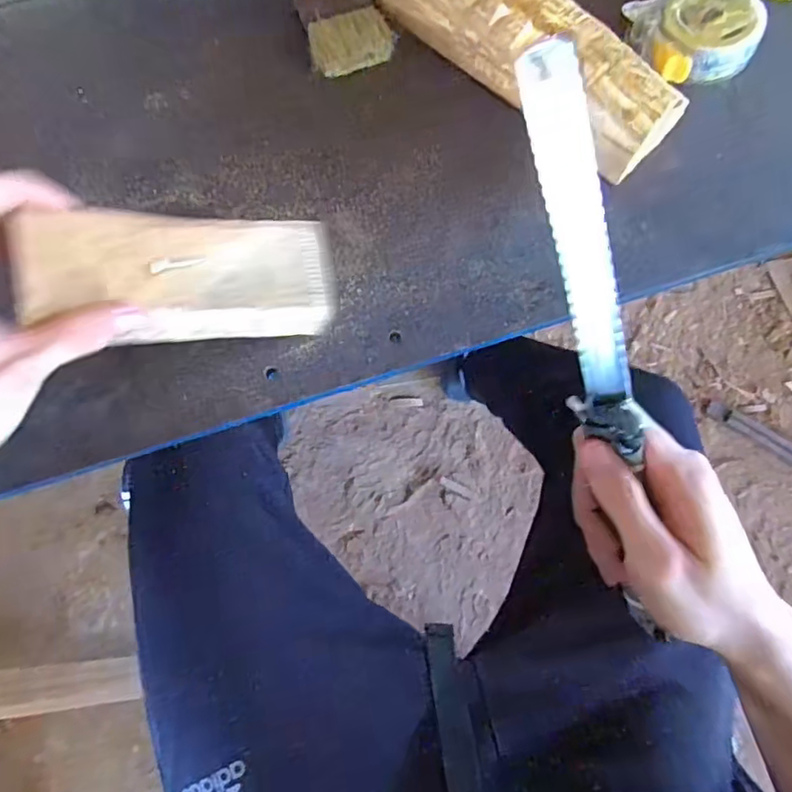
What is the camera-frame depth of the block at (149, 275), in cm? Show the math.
Opposite edges: (11, 275), (334, 275)
Physical size parallel to the image plane ≈ 15.4 cm
Size in pixels = 334 - 11 = 323 px
Focal length ≈ 580 px
Distance from the camera = focal length * physical size / size in pixels = 580 * 15.4 / 323 = 27.7 cm
